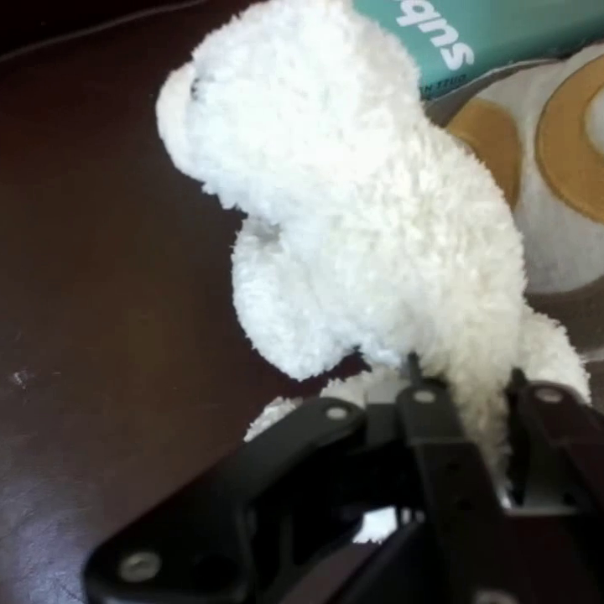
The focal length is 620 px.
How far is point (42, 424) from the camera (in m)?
0.30
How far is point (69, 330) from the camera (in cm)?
30.6
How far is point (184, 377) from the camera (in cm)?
30.3
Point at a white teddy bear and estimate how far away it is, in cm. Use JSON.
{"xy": [371, 227], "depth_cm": 14.9}
